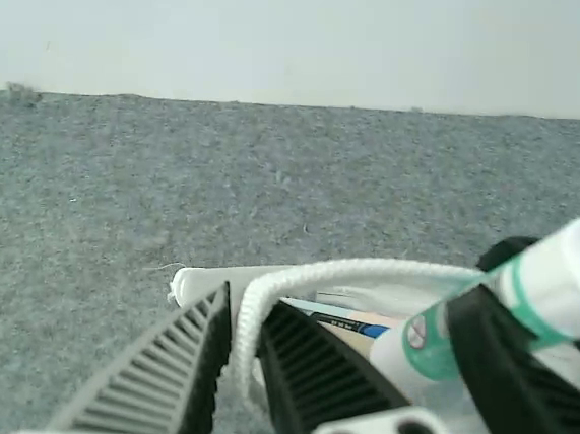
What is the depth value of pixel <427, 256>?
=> 0.322 metres.
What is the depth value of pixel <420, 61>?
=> 0.406 metres.
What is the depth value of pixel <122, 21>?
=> 0.373 metres.
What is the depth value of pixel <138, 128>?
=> 0.383 metres.
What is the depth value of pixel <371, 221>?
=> 0.337 metres.
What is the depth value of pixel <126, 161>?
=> 0.358 metres.
